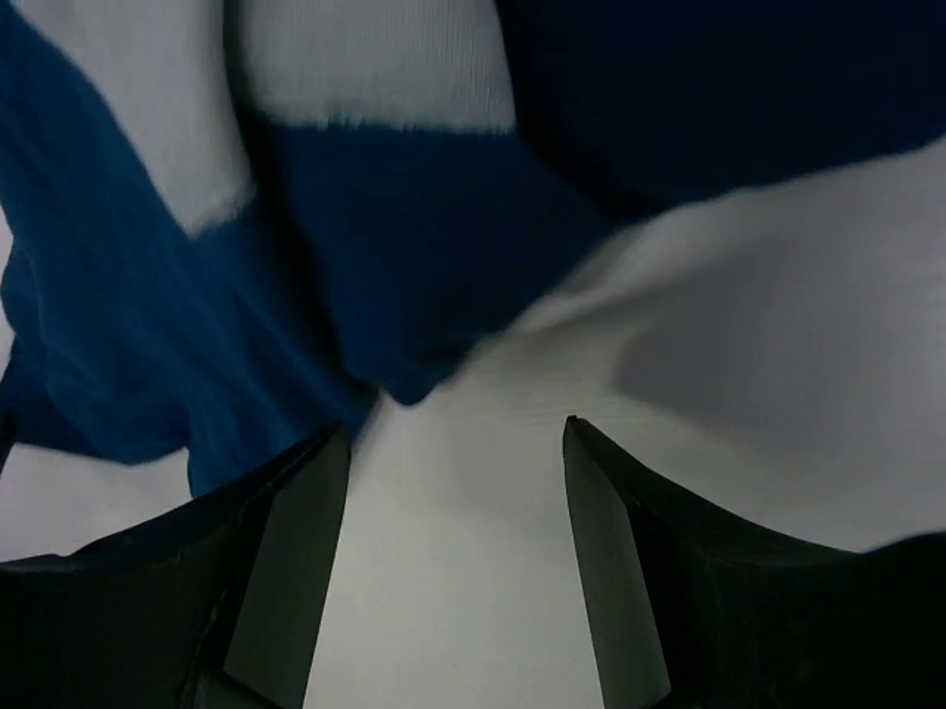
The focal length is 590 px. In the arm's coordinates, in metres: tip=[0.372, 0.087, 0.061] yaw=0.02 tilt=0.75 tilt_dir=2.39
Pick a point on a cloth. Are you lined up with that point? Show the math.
Cloth: at (277, 207)
Where the gripper would land, going straight down: (518, 389)
Offset right in the picture ≈ -0.036 m
Offset up in the picture ≈ 0.057 m
Picture right, in the arm's axes = (cos(yaw), sin(yaw)) = (cos(0.02), sin(0.02)) = (1.000, 0.020)
Picture up, in the arm's axes = (-sin(yaw), cos(yaw)) = (-0.020, 1.000)
Move = offset right × picture right + offset up × picture up = -0.036 × (1.000, 0.020) + 0.057 × (-0.020, 1.000) = (-0.037, 0.056) m
Goal = tip + move = (0.372, 0.087) + (-0.037, 0.056) = (0.335, 0.143) m
Length of the move = √((-0.037)² + 0.056²) = 0.067 m
Lined up (within 0.02 m)? 0.067 ≥ 0.02, so no
